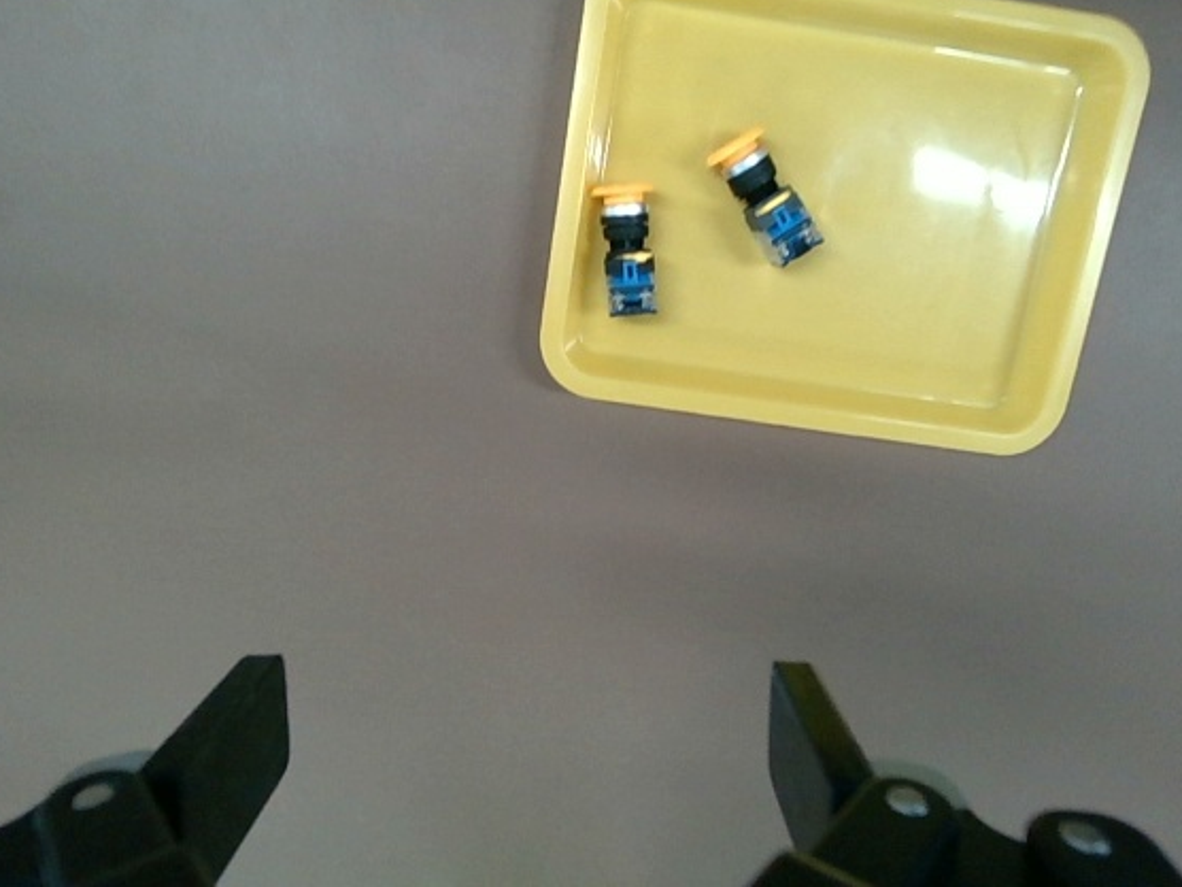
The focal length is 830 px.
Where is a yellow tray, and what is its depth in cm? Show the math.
Location: (955, 130)
Edges: (564, 160), (1103, 246)
Span in pixels = √((1103 − 564)² + (246 − 160)²) = 546 px
Actual span ≈ 33.5 cm
Depth = focal length × actual span ÷ span in pixels = 830 × 33.5 ÷ 546 = 50.9 cm
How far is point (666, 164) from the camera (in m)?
0.512
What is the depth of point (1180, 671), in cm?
57.1
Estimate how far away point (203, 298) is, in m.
0.522
